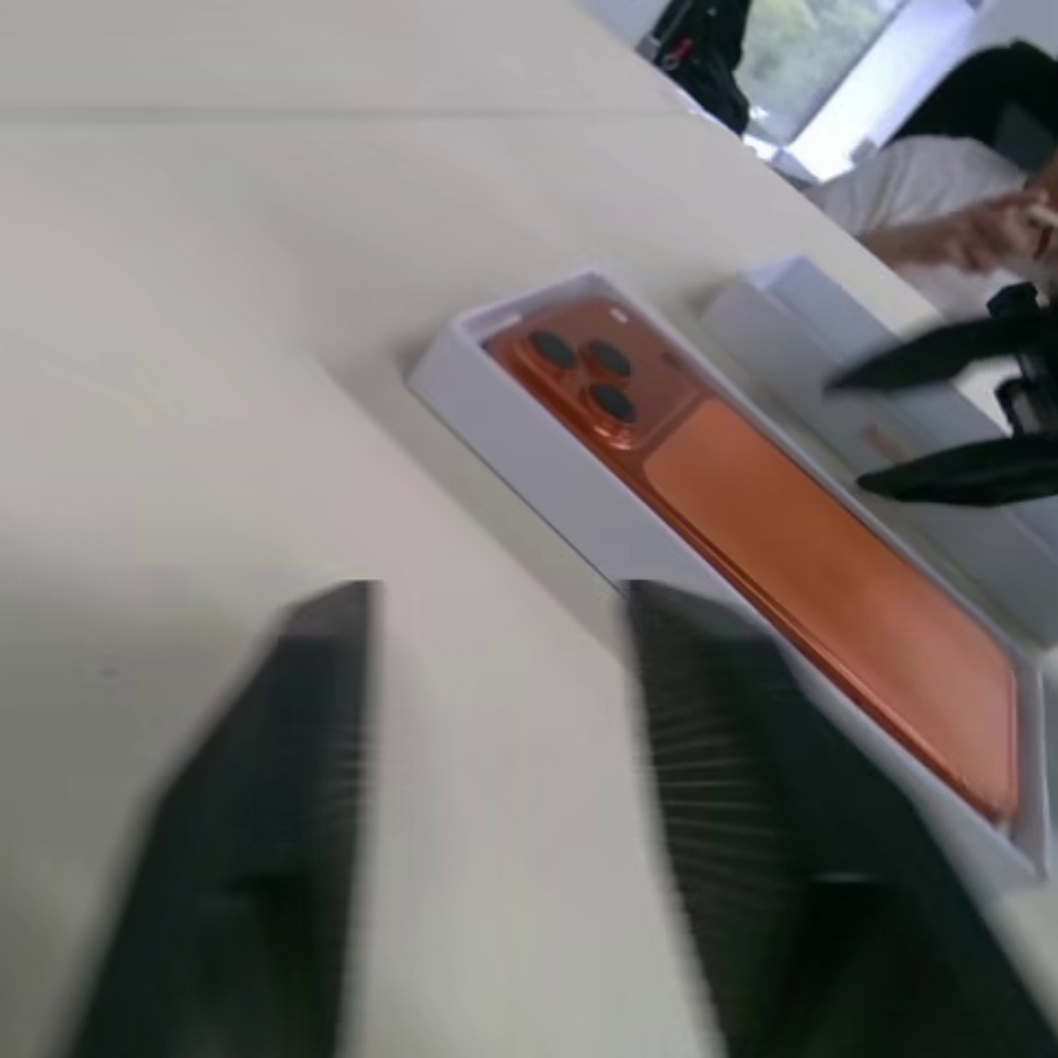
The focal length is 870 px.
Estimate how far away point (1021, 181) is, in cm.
94.0
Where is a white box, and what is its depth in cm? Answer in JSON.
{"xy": [503, 424], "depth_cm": 20.9}
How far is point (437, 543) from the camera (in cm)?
18.7
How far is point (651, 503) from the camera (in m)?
0.200
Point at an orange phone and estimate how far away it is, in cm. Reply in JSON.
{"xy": [856, 607], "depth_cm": 22.0}
